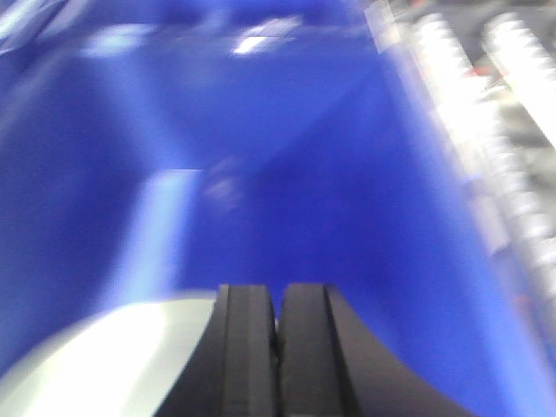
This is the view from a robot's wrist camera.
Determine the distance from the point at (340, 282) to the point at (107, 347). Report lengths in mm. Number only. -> 226
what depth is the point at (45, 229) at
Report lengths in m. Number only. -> 0.399
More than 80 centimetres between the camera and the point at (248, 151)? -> Nope
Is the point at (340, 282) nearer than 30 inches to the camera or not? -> Yep
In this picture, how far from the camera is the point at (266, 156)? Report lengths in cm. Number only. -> 53.3
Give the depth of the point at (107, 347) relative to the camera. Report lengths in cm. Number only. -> 36.9
